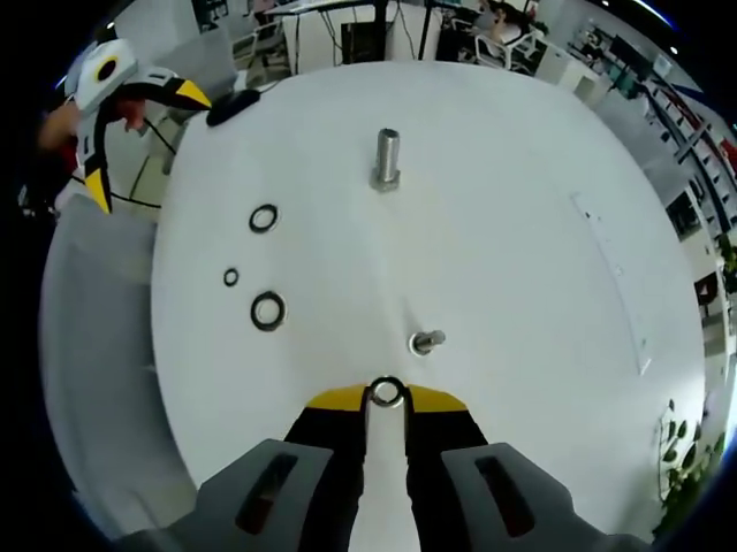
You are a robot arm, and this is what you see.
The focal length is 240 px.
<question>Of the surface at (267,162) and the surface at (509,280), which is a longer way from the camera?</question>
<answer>the surface at (267,162)</answer>
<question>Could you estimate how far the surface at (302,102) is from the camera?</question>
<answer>0.301 m</answer>
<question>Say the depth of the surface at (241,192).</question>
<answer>0.237 m</answer>
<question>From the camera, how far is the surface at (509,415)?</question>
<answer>0.170 m</answer>
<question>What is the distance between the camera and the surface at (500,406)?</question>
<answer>0.173 m</answer>
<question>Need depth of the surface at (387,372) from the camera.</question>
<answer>0.182 m</answer>
